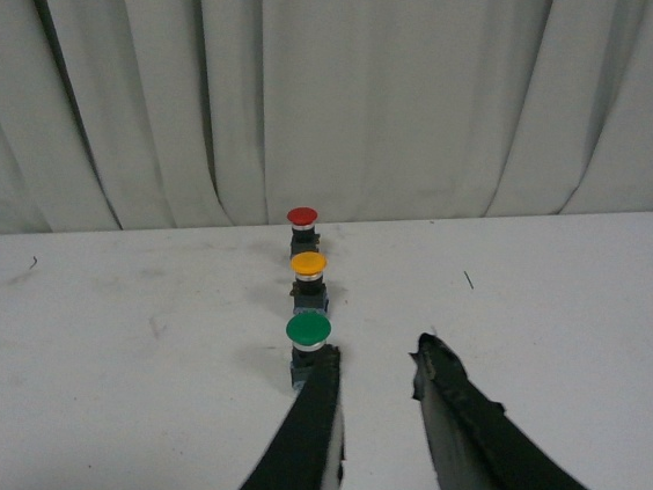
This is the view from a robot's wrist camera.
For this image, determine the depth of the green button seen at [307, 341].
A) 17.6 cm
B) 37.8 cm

B)

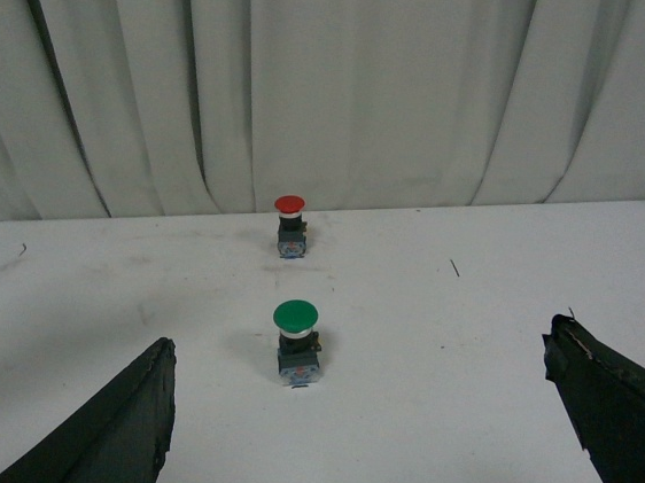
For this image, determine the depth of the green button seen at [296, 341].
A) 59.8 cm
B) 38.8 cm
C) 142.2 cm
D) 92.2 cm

B)

